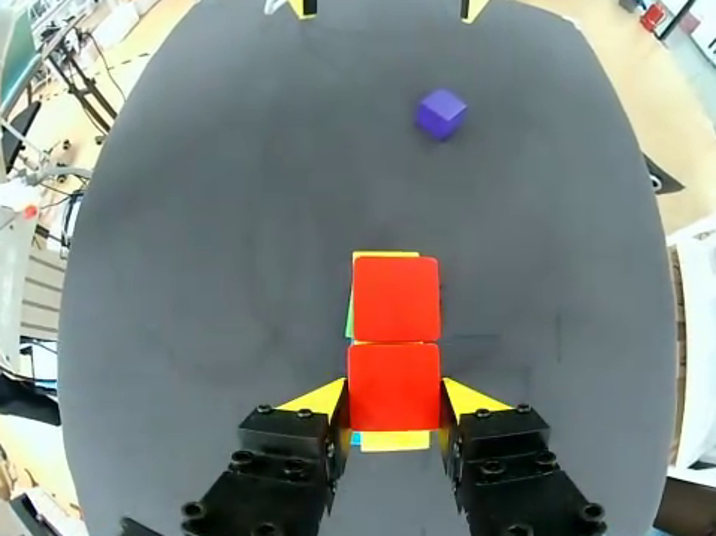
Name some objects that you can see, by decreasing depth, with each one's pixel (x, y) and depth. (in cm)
purple cube: [441, 112]; 24.3 cm
yellow block: [371, 441]; 12.0 cm

